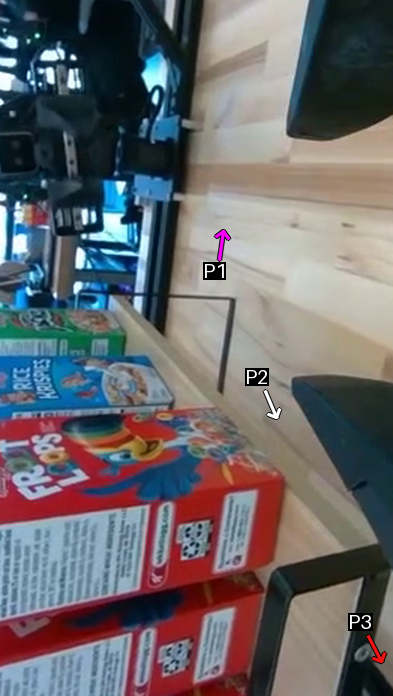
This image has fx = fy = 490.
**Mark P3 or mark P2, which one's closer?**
Mark P3

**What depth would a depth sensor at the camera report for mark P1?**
0.597 metres

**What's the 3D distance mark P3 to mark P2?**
0.209 metres

